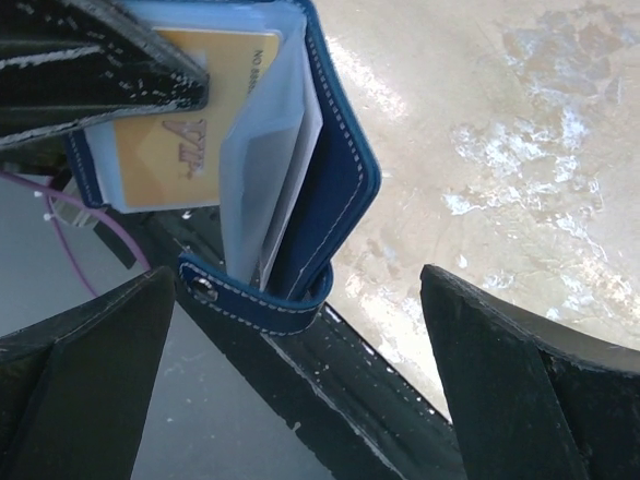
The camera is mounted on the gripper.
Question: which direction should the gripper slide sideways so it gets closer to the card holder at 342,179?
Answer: right

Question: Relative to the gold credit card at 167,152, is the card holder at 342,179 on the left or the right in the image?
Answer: right

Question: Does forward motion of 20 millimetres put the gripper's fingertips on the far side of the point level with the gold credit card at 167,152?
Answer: no

